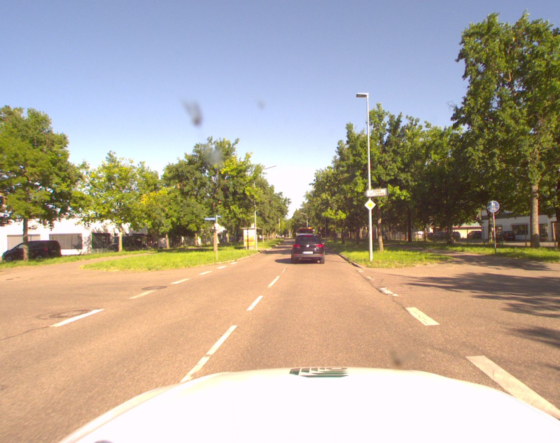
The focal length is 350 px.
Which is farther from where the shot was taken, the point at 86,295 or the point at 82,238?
the point at 82,238

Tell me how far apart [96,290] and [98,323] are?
525cm

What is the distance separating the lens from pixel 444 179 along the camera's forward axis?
1096 inches

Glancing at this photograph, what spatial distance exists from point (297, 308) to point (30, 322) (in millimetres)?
5384

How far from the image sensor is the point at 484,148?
2108 cm

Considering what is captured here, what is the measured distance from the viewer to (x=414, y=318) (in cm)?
615

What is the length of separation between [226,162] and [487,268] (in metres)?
20.3

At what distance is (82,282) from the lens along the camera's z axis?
48.0 feet

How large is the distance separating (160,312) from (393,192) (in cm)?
1761

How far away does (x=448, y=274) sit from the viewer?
12.6 meters

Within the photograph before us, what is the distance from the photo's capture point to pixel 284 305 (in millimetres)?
7825

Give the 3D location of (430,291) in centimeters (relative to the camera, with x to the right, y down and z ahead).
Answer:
(395, 181, 880)

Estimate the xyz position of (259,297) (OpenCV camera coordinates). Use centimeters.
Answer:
(-47, 186, 872)

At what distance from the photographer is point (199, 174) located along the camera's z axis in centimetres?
2880

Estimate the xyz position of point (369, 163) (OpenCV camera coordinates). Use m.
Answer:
(5.68, -3.56, 21.80)

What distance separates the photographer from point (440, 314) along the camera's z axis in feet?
20.6

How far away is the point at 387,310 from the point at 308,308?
163 cm

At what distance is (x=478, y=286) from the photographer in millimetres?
9441

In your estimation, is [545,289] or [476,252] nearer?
[545,289]

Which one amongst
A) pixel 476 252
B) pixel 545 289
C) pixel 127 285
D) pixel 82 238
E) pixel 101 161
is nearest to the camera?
pixel 545 289

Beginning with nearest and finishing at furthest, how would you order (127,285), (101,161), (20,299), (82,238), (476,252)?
(20,299) → (127,285) → (476,252) → (101,161) → (82,238)

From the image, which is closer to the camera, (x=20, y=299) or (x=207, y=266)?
(x=20, y=299)

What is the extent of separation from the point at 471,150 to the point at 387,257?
6.83m
